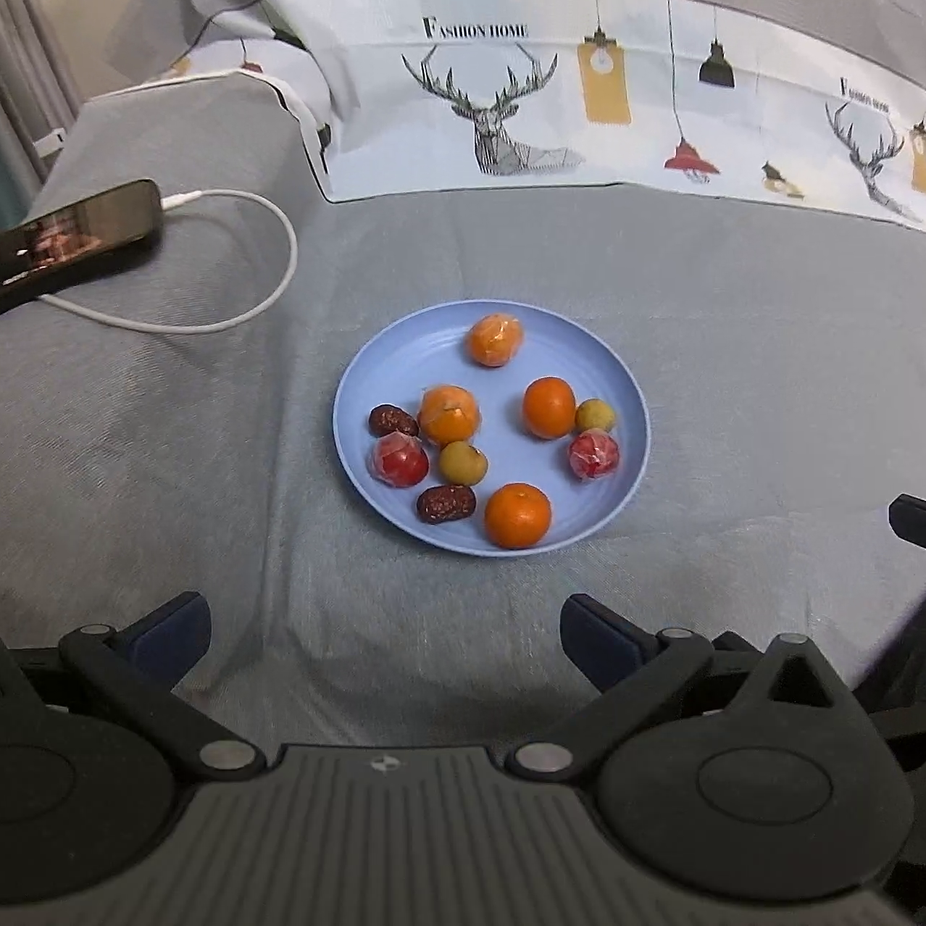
Next: the phone located at 35,256 or the blue plate located at 390,350, which is closer to the camera? Reply in plain English. Of the phone located at 35,256 and the blue plate located at 390,350, the camera is closer to the phone.
Let's figure out how wide the blue plate located at 390,350 is. Reply in plain English. The real width of the blue plate located at 390,350 is roughly 20.3 centimeters.
What's the straight distance from the phone located at 35,256 over to the blue plate located at 390,350? Reply in plain English. Measured in 3D, the distance from the phone located at 35,256 to the blue plate located at 390,350 is 24.4 centimeters.
